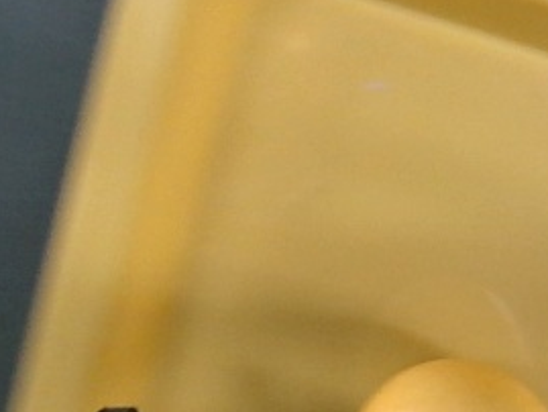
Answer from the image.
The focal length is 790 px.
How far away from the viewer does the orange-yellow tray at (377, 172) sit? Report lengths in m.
The estimated depth of the orange-yellow tray at (377, 172) from the camera is 0.208 m.
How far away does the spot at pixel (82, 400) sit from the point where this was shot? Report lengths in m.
The photo places the spot at pixel (82, 400) at a depth of 0.210 m.
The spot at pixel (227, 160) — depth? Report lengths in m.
As far as I can tell, the spot at pixel (227, 160) is 0.212 m from the camera.
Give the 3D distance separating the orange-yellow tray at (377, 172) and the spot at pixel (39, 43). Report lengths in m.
The real-world distance between the orange-yellow tray at (377, 172) and the spot at pixel (39, 43) is approximately 0.095 m.
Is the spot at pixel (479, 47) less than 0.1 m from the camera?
No.
